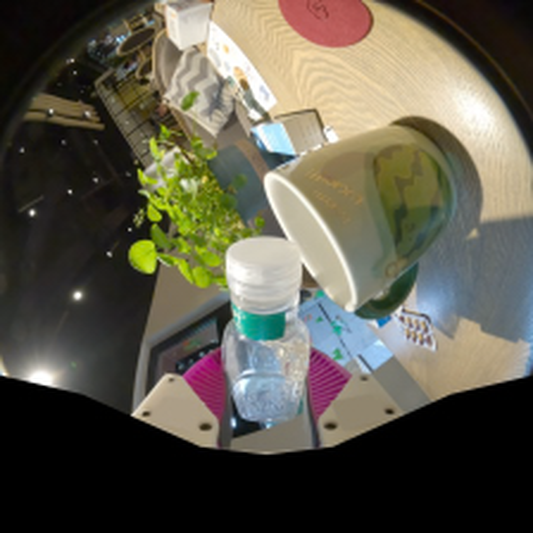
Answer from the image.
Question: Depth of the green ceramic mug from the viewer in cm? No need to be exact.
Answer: approx. 7 cm

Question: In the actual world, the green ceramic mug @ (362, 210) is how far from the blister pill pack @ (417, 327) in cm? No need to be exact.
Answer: approx. 23 cm

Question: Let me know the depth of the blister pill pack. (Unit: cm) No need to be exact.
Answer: approx. 20 cm

